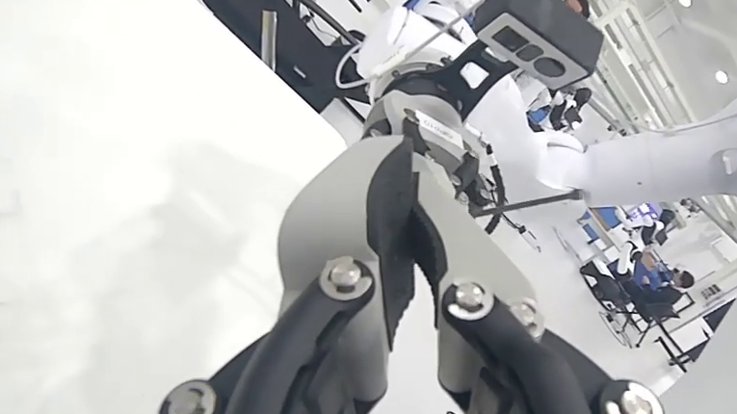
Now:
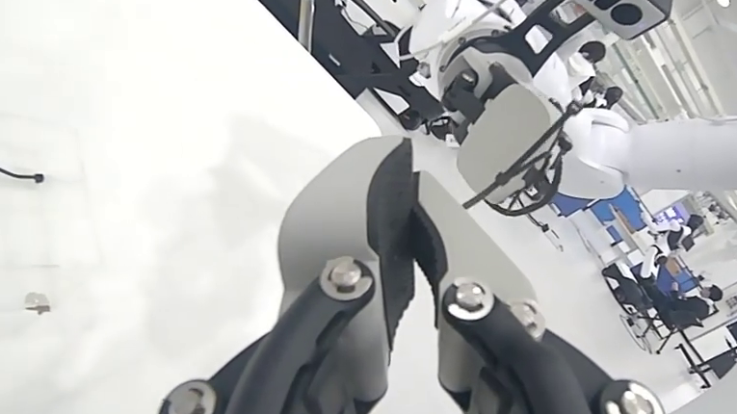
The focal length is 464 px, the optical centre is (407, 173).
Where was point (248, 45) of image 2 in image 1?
[204, 63]
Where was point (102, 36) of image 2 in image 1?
[46, 60]
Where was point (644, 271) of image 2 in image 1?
[621, 268]
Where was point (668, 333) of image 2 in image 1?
[646, 327]
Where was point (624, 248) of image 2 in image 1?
[601, 246]
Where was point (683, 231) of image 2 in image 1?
[656, 226]
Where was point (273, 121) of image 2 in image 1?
[231, 139]
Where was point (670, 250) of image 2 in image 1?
[644, 245]
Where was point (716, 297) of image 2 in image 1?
[691, 288]
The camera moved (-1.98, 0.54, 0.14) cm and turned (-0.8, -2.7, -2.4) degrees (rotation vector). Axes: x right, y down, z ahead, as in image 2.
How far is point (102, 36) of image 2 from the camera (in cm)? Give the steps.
Match in image 1: (46, 60)
Lens distortion: too large to triangulate
Depth: about 39.0 cm
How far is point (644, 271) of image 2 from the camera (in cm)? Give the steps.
Match in image 1: (621, 268)
Lens distortion: small
Corrected for the turn = (621, 268) rotated by (0.8, 2.7, 2.4) degrees = (643, 273)
Shift in y = 273 - 271 = 2 px, too small to triangulate
Depth: about 500.8 cm
